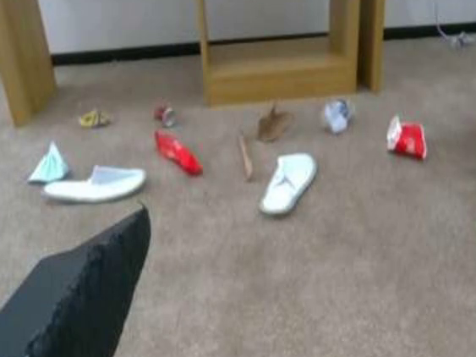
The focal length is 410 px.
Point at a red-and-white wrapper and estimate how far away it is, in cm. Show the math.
Pixel: (407, 135)
Edge pixels: (388, 132), (425, 142)
Apparent span = √((425 − 388)² + (142 − 132)²) = 38 px
Real span ≈ 11.2 cm
Distance = focal length × real span ÷ apparent span = 410 × 11.2 ÷ 38 = 120.8 cm
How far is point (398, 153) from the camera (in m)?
1.22
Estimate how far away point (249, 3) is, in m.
2.01
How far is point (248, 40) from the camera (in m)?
2.08
